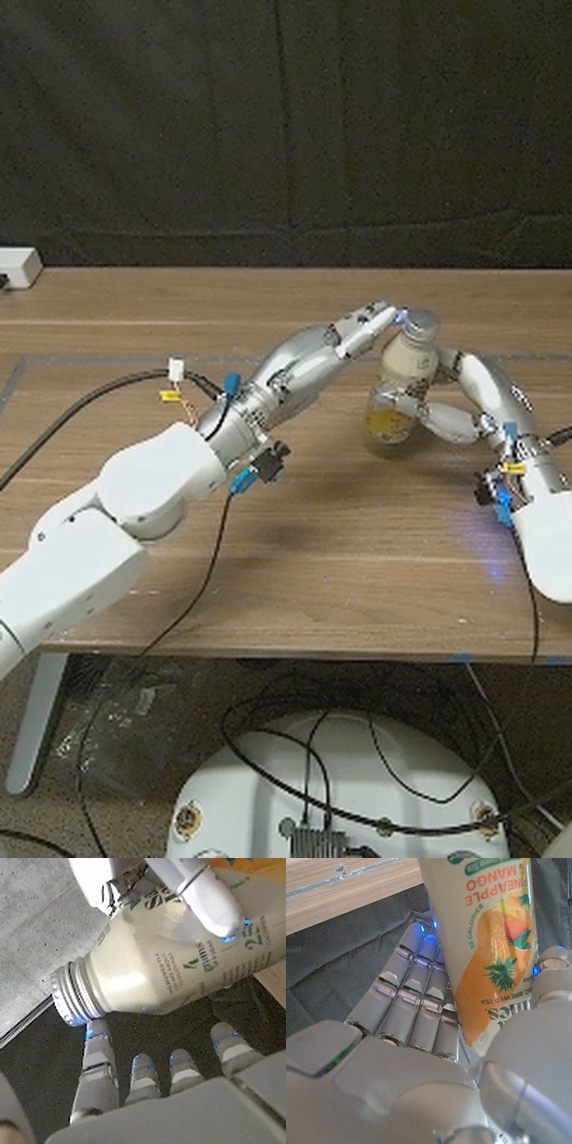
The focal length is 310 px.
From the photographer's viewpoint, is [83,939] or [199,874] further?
[83,939]

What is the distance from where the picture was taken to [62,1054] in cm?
83.9

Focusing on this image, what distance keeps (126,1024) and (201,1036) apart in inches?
7.60

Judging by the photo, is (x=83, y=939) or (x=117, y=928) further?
(x=83, y=939)

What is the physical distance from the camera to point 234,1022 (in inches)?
26.68

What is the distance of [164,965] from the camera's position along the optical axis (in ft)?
0.590

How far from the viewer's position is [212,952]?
183mm

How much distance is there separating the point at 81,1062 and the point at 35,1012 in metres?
0.302

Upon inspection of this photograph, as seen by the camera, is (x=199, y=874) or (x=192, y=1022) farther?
(x=192, y=1022)

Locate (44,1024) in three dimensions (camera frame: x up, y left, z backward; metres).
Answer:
(-0.067, 0.315, -0.945)

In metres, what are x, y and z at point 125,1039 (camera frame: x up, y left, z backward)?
(-0.089, 0.048, -0.771)

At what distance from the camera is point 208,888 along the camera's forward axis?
0.173 metres

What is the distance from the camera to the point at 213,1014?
0.708 m

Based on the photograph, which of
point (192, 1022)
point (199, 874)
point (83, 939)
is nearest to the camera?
point (199, 874)

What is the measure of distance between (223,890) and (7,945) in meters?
0.839

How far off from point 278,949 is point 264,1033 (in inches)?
18.86

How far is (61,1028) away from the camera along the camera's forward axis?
89.7cm

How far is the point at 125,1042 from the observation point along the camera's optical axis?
0.766 meters

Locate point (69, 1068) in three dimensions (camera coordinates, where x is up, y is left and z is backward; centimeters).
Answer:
(-16.7, 19.8, -80.1)

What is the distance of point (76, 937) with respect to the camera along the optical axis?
96.6cm

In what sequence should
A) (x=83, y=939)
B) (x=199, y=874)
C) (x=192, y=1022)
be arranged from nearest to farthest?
(x=199, y=874)
(x=192, y=1022)
(x=83, y=939)

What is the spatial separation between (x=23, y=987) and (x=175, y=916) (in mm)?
916

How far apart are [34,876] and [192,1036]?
543 millimetres
